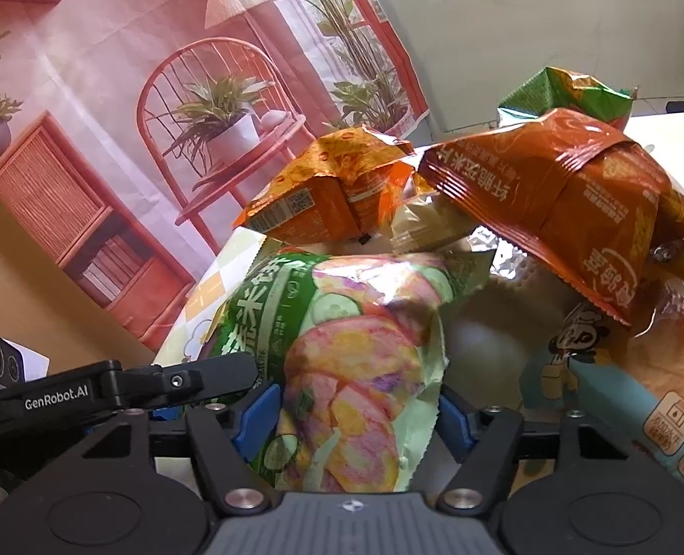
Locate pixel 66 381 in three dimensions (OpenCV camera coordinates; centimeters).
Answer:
(-10.8, 3.8, 11.2)

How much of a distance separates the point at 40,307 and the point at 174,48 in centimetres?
73.0

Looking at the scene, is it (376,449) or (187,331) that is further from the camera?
(187,331)

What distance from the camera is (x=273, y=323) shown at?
0.481 ft

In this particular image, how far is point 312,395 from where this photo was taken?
4.75 inches

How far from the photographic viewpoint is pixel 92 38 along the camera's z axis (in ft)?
1.859

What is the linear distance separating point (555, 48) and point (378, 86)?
73.2cm

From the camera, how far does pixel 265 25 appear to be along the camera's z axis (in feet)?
2.674

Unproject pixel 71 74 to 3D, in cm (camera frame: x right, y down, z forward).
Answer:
(-59.4, -46.1, 56.6)

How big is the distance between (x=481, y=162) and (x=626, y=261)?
3.06 inches

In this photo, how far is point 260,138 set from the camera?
902 millimetres

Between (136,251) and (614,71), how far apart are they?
1710 mm

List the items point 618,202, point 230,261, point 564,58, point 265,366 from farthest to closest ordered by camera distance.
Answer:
point 564,58, point 230,261, point 265,366, point 618,202

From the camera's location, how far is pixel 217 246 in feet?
2.979

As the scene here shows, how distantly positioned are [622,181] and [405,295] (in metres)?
0.098

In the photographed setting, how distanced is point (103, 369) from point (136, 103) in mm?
808

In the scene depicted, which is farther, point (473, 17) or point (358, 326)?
point (473, 17)

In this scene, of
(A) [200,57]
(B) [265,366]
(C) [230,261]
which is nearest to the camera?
(B) [265,366]

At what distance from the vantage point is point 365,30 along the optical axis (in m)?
0.995

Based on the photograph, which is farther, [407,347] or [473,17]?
[473,17]

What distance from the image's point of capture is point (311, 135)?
0.993 meters

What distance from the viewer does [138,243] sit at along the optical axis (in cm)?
76.5

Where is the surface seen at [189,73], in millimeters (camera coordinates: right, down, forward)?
(-364, -492, 743)
